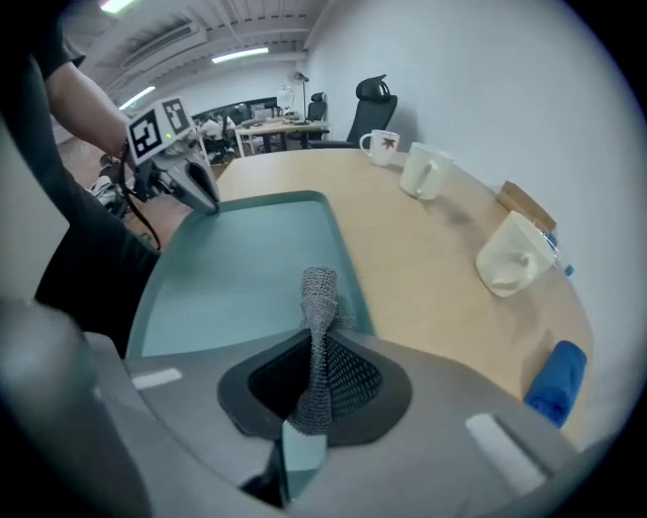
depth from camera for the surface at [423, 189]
Estimated at 25 cm.

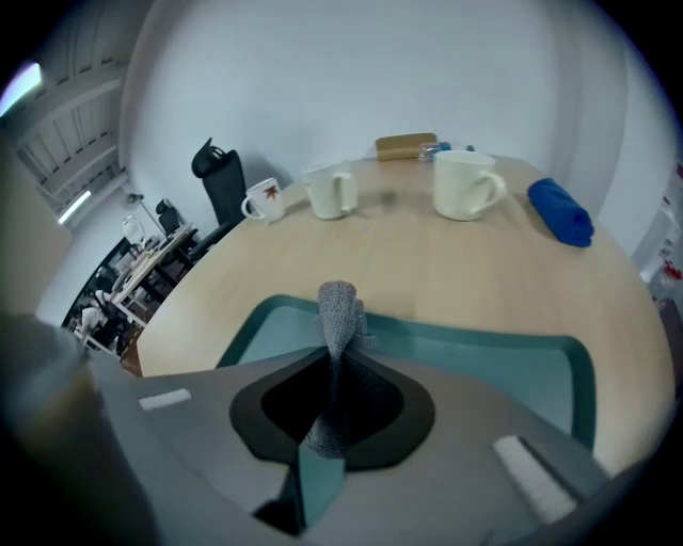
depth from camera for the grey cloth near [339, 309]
Estimated at 11 cm.

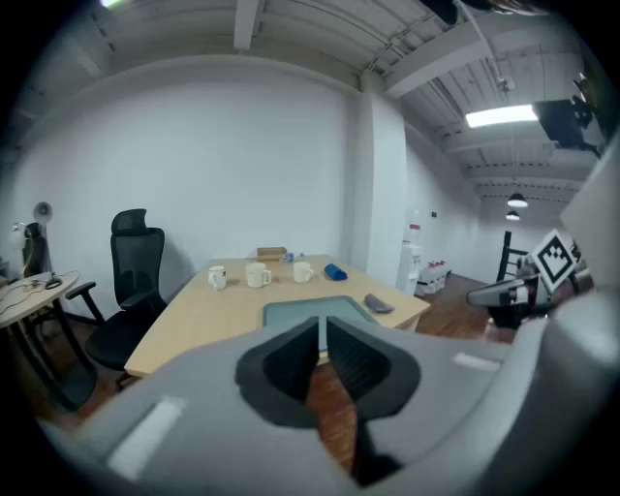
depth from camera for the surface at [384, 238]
Estimated at 137 cm.

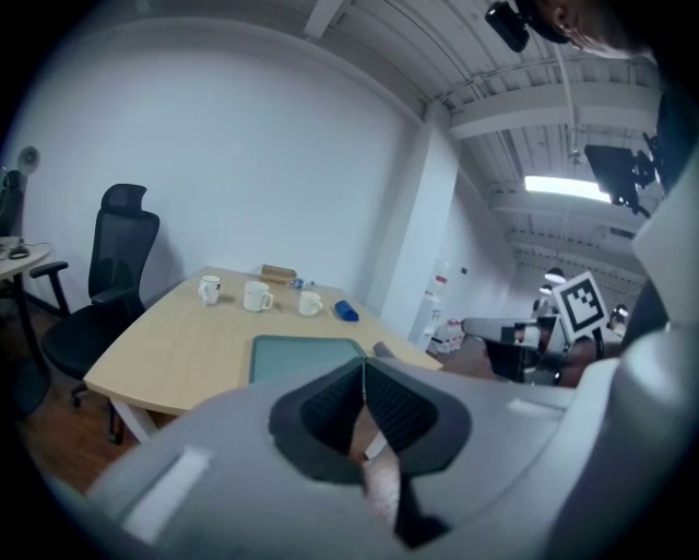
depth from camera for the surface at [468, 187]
Estimated at 222 cm.

